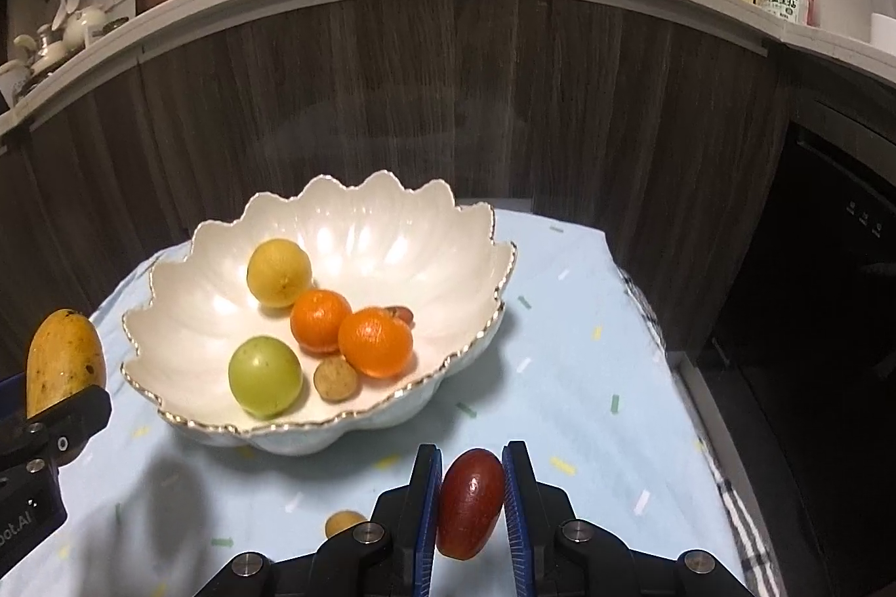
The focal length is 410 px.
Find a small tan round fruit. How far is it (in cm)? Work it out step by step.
Location: (334, 378)
Opposite edges: (319, 363), (349, 396)
Size in the image = √((349 − 319)² + (396 − 363)²) = 45 px
True size ≈ 2.7 cm
Distance = focal length × true size / size in the image = 410 × 2.7 / 45 = 24.6 cm
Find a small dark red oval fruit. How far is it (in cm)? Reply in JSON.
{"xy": [473, 485], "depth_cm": 10.8}
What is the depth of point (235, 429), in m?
0.162
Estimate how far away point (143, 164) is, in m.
0.439
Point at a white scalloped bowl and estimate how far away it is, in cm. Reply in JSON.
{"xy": [378, 241], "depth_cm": 34.2}
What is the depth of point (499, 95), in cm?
44.9
